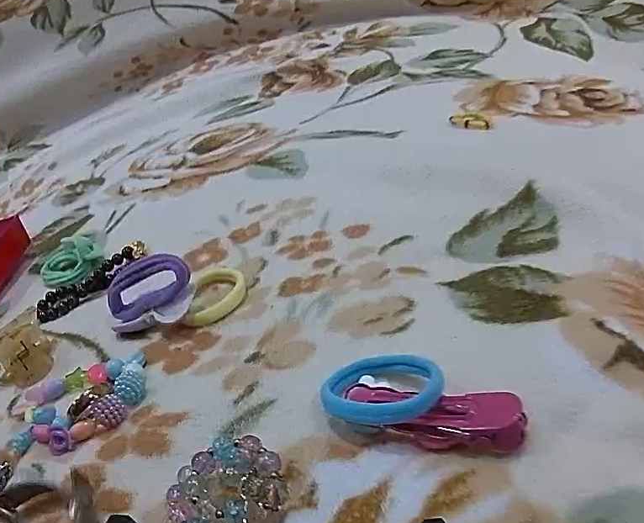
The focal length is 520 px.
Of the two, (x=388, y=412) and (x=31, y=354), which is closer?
(x=388, y=412)

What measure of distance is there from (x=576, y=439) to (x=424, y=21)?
1.741 feet

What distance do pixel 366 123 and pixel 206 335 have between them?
22.5cm

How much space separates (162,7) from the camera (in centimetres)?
56.0

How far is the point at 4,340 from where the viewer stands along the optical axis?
0.231 metres

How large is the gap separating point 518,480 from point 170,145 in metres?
0.399

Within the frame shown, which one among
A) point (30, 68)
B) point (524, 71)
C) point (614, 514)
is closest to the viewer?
point (614, 514)

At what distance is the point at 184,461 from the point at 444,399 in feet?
0.295

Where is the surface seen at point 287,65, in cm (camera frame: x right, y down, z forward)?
(-3.1, -20.6, 51.1)

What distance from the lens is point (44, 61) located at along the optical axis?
56.0 cm

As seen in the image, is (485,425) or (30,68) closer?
(485,425)

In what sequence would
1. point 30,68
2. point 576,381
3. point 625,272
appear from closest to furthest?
point 576,381
point 625,272
point 30,68

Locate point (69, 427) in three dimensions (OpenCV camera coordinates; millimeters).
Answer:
(-104, 65, 187)

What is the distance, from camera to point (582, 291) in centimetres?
18.8

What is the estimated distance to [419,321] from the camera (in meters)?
0.197

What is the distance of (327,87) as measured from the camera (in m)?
0.472

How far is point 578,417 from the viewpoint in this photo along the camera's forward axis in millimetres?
141

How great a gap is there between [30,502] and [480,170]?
0.278 meters

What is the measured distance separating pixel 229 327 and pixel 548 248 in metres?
0.148

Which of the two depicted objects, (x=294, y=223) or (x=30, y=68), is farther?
(x=30, y=68)

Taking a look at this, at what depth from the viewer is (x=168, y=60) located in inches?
23.01

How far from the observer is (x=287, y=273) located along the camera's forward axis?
249mm

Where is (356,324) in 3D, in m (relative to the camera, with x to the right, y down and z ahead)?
(0.014, 0.025, 0.204)
